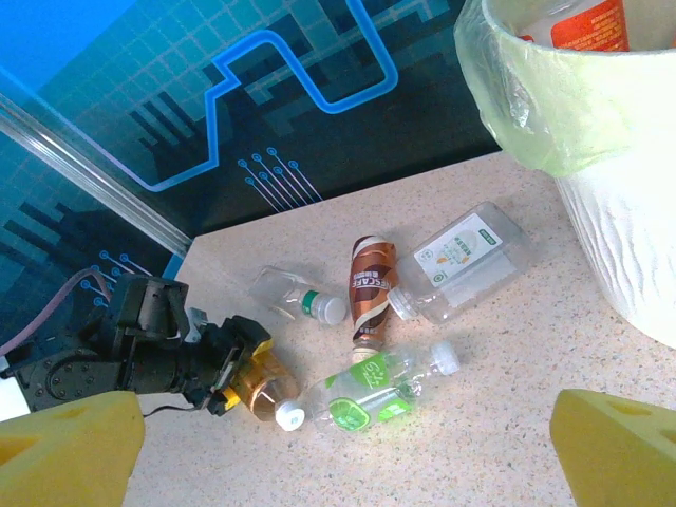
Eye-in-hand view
Give me the direct distance from the spot at (198,322) to the spot at (519,433). Answer in cm. Answer: About 39.0 cm
Give me the direct distance from the spot at (646,463) to the spot at (116,429). Answer in cm. Answer: About 9.7 cm
Give me the direct distance from the spot at (637,287) to the spot at (487,78). Answer in cm. Answer: About 19.2 cm
Could you estimate how far the spot at (637,287) is from the camera? Answer in cm. Answer: About 29.8 cm
Can you tell me which is farther away, the spot at (519,433) or the spot at (116,429)? Answer: The spot at (519,433)
Which is closest to the camera between the spot at (80,374) and the spot at (487,78)? Answer: The spot at (487,78)
Does the spot at (198,322) fall at a range of less than 100 cm from the camera? Answer: Yes
